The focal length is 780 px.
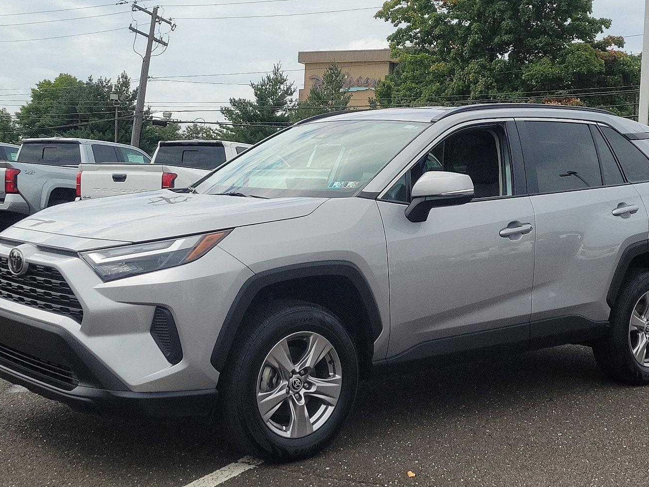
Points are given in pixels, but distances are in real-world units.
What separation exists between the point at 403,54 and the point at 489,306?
114 feet

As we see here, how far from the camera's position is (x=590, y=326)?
495 cm

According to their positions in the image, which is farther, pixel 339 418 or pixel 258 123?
pixel 258 123

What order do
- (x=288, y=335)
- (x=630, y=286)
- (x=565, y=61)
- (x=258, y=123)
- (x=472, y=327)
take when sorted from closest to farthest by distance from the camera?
1. (x=288, y=335)
2. (x=472, y=327)
3. (x=630, y=286)
4. (x=565, y=61)
5. (x=258, y=123)

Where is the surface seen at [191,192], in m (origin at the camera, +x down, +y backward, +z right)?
(-0.31, -4.77, -0.81)

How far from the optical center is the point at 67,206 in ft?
14.0

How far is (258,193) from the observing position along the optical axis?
4.34 meters

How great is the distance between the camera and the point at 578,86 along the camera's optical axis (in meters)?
34.6

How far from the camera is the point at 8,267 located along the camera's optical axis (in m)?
3.76

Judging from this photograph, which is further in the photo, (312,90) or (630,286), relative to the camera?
(312,90)

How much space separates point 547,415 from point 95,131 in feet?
206

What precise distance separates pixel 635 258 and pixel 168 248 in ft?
11.1

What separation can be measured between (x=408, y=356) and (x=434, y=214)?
2.55 ft

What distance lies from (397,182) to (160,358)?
1581 mm

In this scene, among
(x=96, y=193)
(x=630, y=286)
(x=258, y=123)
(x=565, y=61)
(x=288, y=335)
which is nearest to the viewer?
(x=288, y=335)

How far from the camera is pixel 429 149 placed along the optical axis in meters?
4.36

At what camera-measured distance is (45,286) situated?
11.7 feet

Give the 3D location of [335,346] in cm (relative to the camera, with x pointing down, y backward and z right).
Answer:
(50, -383, 6)

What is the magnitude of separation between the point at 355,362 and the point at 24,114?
83.6m

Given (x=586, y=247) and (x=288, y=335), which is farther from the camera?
(x=586, y=247)

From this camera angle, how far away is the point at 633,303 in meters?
5.15

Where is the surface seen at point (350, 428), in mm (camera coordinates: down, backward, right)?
(1026, -4317, 143)

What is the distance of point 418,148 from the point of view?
170 inches
